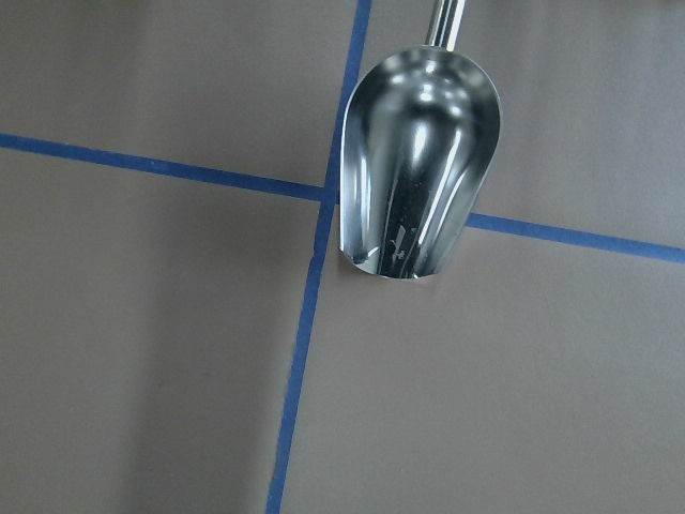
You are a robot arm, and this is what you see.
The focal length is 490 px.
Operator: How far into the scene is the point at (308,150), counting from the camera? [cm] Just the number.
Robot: 34.7
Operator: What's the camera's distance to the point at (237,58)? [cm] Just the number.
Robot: 34.7
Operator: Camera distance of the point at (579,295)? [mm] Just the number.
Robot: 344
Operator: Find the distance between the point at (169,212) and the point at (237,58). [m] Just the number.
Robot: 0.118
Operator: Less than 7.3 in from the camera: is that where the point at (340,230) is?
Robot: No.
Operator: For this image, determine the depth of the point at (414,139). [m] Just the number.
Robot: 0.310
